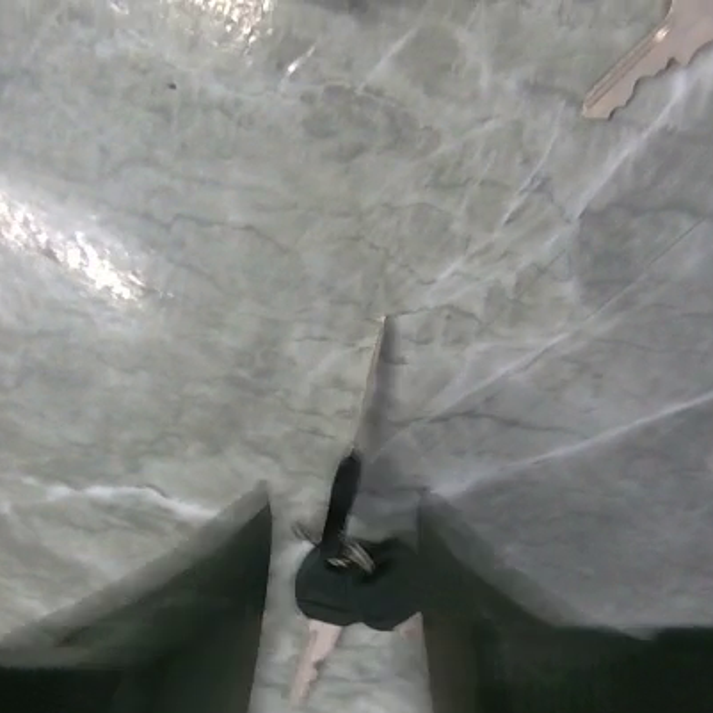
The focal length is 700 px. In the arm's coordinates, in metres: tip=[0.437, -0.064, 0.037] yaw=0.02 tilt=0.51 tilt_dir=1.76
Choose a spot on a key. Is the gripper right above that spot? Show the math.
Key: at (694, 25)
Where the gripper would land: (352, 465)
Gap right in the image: about 0.065 m
Gap up in the image: about 0.093 m
Image right, in the arm's axes = (cos(yaw), sin(yaw)) = (cos(0.02), sin(0.02)) = (1.000, 0.020)
Image up, in the arm's axes = (-sin(yaw), cos(yaw)) = (-0.020, 1.000)
Move = gap right * image right + gap up * image up = 0.065 * (1.000, 0.020) + 0.093 * (-0.020, 1.000) = (0.063, 0.094) m
Target = tip + move = (0.437, -0.064) + (0.063, 0.094) = (0.500, 0.030) m
Distance to move = sqrt(0.063^2 + 0.094^2) = 0.113 m
Lined up (within 0.02 m)? 0.113 >= 0.02, so no
